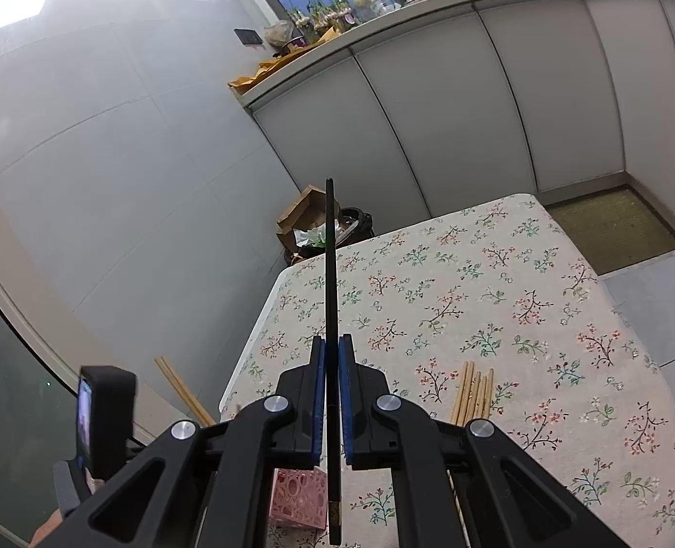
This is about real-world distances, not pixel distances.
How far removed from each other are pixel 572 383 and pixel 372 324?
294 mm

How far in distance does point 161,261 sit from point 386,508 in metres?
0.58

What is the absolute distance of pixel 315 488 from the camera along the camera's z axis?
24.5 centimetres

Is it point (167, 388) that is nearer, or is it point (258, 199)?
point (167, 388)

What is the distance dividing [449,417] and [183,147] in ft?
2.54

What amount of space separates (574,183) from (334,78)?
2.837ft

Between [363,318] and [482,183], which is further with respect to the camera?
[482,183]

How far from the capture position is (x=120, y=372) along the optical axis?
0.448 ft

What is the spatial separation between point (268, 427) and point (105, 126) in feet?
2.30

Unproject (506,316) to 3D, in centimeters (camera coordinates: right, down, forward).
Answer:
(21.0, 5.3, 32.6)

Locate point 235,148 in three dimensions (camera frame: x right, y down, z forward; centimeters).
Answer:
(-30.3, -37.6, 79.7)

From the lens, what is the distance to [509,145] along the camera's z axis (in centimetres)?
75.0

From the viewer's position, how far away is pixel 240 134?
2.715 ft

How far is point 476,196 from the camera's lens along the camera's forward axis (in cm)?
89.3

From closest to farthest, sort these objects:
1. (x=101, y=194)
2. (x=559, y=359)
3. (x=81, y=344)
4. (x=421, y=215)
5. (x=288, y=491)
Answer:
1. (x=288, y=491)
2. (x=559, y=359)
3. (x=81, y=344)
4. (x=101, y=194)
5. (x=421, y=215)

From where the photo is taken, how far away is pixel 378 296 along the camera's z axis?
479mm

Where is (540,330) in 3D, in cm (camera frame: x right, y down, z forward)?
(23.7, 6.5, 28.5)

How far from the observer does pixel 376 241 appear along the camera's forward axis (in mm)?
603

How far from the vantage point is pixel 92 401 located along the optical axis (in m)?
0.11

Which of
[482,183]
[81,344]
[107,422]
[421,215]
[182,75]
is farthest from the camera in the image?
[421,215]

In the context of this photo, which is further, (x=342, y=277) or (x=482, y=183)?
(x=482, y=183)

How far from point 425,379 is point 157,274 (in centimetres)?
52.5

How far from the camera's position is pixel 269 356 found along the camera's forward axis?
482 mm
